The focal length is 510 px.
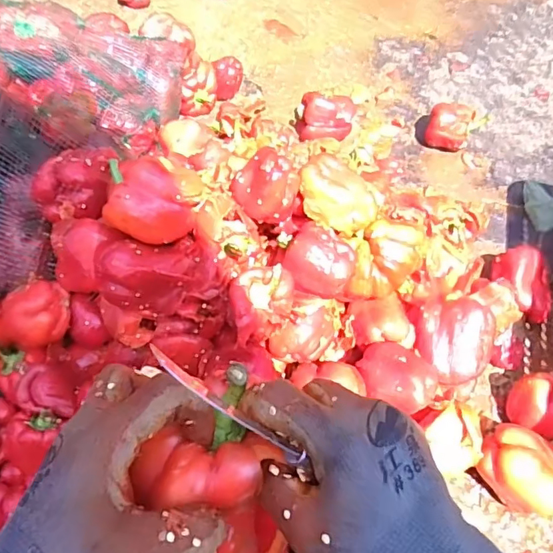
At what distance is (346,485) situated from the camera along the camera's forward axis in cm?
23.7

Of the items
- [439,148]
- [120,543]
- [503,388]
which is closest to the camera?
[120,543]

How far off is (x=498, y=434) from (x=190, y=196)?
495 mm

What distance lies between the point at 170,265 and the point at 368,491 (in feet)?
1.225

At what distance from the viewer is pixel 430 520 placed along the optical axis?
0.784ft

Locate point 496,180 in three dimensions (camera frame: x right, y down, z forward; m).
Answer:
(0.425, -0.185, 0.982)

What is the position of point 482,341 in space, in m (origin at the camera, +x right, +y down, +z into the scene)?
(0.267, 0.084, 0.660)

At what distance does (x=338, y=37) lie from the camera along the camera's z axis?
3.915ft

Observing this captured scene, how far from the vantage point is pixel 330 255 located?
1.899ft

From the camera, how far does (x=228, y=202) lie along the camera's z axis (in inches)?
23.61

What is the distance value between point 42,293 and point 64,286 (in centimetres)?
3.2

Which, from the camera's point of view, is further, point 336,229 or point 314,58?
point 314,58

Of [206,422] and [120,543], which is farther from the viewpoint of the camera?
[206,422]

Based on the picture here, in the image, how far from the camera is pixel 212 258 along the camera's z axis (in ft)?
1.894

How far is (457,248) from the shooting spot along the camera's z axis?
0.849 m

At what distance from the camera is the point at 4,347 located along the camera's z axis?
25.76 inches

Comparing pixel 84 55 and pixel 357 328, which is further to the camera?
pixel 84 55

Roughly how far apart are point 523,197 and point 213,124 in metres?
0.616

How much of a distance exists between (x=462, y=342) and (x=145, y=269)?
0.407 meters

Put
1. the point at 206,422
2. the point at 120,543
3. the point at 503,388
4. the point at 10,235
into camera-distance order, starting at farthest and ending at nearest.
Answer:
the point at 503,388, the point at 10,235, the point at 206,422, the point at 120,543

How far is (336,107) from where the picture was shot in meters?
0.957

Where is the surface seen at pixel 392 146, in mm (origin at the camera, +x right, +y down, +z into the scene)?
(229, -258, 1004)

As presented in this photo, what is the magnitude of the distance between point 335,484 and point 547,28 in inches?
54.51
